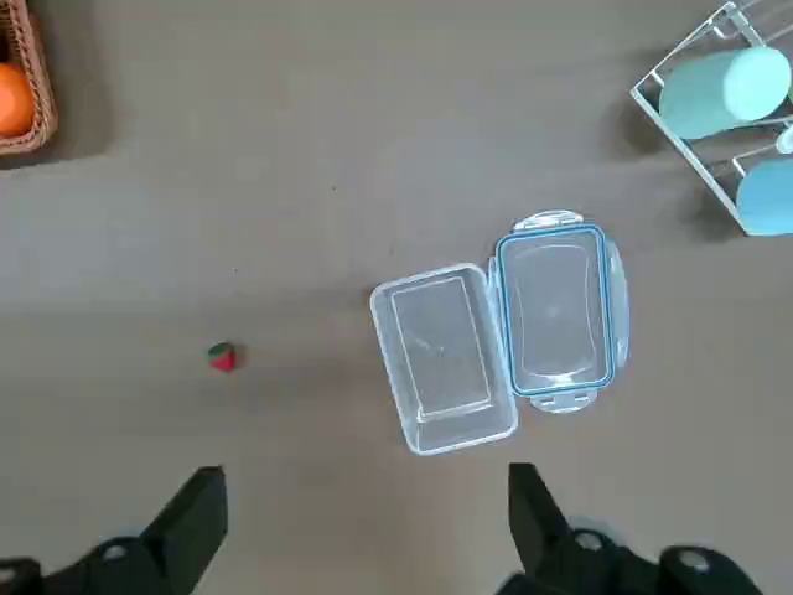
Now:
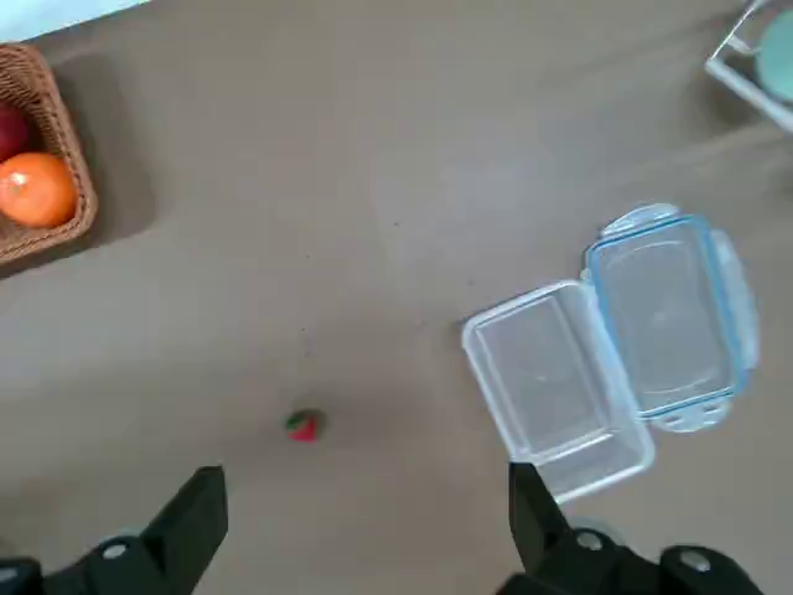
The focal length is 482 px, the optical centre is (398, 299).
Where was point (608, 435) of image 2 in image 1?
[488, 406]
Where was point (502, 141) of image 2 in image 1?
[439, 129]
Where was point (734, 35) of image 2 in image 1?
[655, 71]
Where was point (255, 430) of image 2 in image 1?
[179, 354]
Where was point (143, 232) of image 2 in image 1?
[97, 156]
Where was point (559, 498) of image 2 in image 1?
[433, 452]
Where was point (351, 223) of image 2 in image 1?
[291, 181]
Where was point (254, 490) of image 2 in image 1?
[172, 406]
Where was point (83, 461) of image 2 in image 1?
[17, 358]
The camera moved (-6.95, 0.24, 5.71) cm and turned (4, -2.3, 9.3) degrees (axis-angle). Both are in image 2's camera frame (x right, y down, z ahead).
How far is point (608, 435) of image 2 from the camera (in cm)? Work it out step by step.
Same point in image 1: (488, 406)
Lens distortion: small
Corrected for the turn = (488, 406) rotated by (-4, 2.3, -9.3) degrees = (529, 425)
Parallax in x = 529 − 608 = -79 px
Pixels from centre = 529 − 398 = 131 px
Depth = (focal length × move right − pixels from centre × move ahead) / parallax = (482 × (-6.95) − 131 × 5.71) / (-79) = (-3349.9 − 748.01) / (-79) = -4097.91 / (-79) = 51.9 cm
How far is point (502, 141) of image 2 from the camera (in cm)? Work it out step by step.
Same point in image 1: (439, 129)
Lens distortion: small
Corrected for the turn = (439, 129) rotated by (-4, 2.3, -9.3) degrees = (433, 160)
Parallax in x = 433 − 502 = -69 px
Pixels from centre = 433 − 398 = 35 px
Depth = (focal length × move right − pixels from centre × move ahead) / parallax = (482 × (-6.95) − 35 × 5.71) / (-69) = (-3349.9 − 199.85) / (-69) = -3549.75 / (-69) = 51.4 cm
